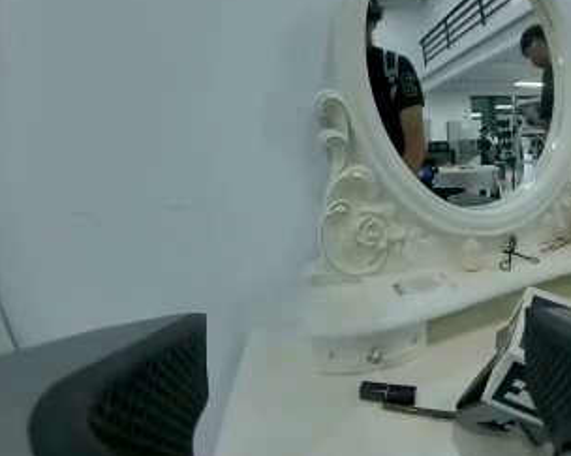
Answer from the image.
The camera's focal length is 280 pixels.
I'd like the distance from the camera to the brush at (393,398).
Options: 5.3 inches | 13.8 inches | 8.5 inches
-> 13.8 inches
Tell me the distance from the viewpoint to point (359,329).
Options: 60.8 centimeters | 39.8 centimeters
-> 39.8 centimeters
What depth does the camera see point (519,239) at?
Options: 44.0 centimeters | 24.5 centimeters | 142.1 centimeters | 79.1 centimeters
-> 44.0 centimeters
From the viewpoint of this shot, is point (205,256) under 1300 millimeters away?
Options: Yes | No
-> Yes
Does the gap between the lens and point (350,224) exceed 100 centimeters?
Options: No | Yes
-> No
